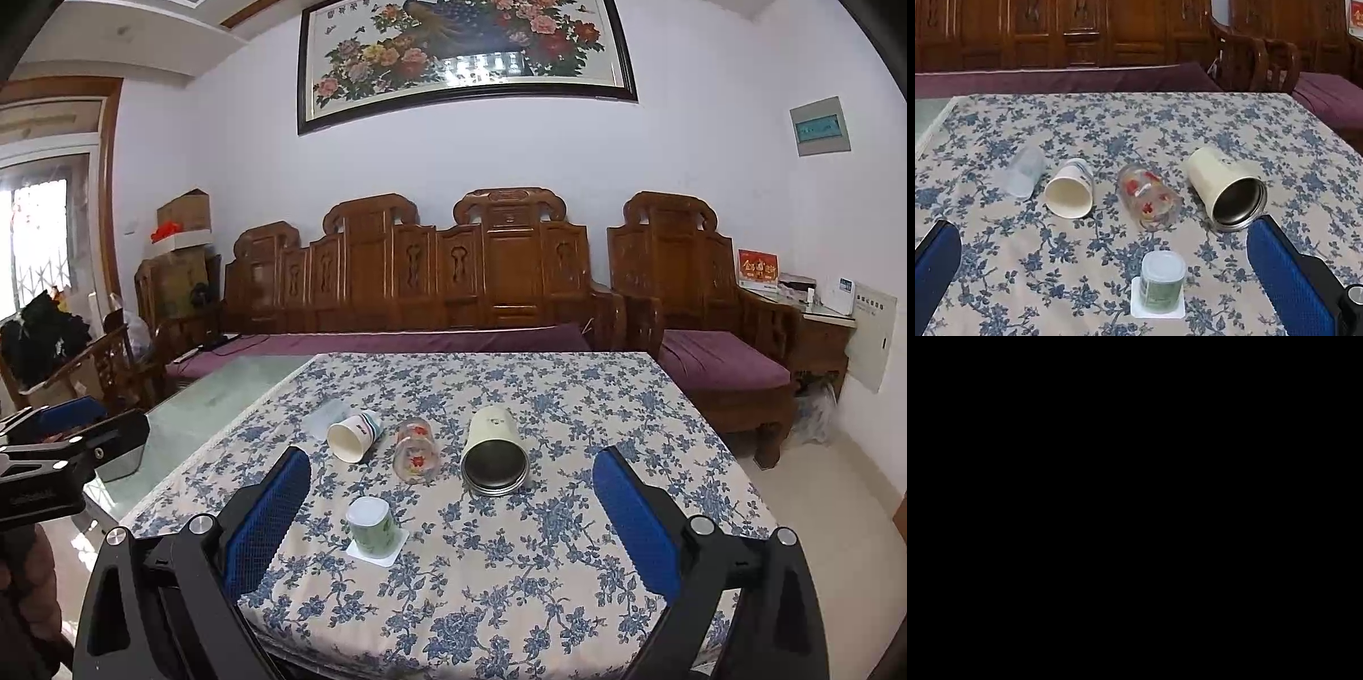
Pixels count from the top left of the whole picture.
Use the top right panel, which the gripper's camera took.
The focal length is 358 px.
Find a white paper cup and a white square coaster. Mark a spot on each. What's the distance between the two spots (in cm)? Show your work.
White paper cup: pixel (1071, 188), depth ≈ 50.5 cm
White square coaster: pixel (1158, 315), depth ≈ 36.3 cm
Offset in the image plane ≈ 16.6 cm
Depth offset = 50.5 - 36.3 = 14.2 cm
Straight-line distance = √(offset in the image plane² + depth offset²) = √(16.6² + 14.2²) = 21.8 cm
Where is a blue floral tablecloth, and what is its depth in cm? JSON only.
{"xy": [1222, 127], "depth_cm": 79.9}
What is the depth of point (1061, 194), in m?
0.509
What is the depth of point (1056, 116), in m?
0.848
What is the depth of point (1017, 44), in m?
1.559
